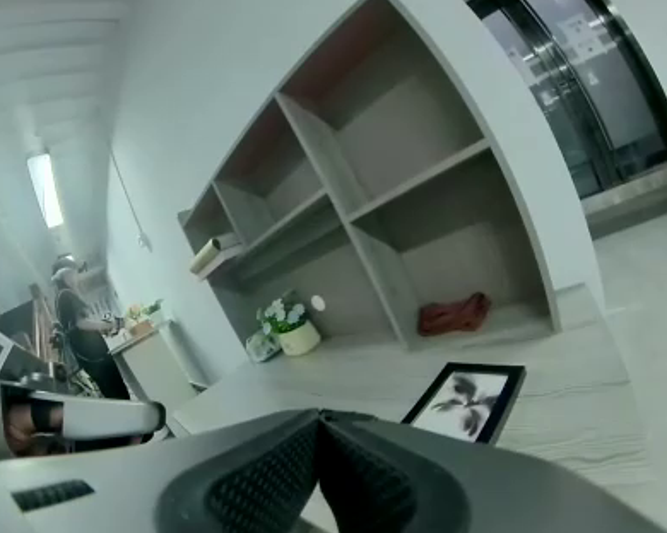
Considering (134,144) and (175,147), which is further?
(134,144)

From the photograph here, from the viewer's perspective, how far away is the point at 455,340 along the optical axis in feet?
1.404

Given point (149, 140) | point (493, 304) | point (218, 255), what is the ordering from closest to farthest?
point (493, 304)
point (218, 255)
point (149, 140)

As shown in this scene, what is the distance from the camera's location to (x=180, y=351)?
2044mm

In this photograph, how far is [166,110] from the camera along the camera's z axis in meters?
0.900

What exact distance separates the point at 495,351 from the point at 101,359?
7.226 feet

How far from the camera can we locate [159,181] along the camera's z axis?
114.0cm

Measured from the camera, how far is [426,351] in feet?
1.459

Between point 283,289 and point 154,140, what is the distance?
3.357 ft

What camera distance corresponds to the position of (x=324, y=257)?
0.686m

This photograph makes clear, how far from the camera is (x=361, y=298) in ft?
2.164

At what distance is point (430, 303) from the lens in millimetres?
544

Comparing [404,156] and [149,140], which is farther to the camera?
[149,140]

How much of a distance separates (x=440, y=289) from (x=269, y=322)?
1.555ft

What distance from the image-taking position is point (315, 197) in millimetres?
468

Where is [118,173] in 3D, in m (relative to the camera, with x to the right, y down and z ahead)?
(-1.593, -0.726, 1.517)

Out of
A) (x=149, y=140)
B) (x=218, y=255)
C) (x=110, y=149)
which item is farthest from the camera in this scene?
(x=110, y=149)

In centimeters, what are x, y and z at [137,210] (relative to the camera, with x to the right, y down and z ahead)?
(-134.0, -40.2, 148.1)

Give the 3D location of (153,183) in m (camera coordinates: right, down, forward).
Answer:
(-0.980, -0.469, 1.195)

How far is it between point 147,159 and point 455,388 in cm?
161.9

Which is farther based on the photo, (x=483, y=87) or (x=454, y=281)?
(x=454, y=281)

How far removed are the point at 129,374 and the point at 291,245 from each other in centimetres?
165.3

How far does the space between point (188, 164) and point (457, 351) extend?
1.106m
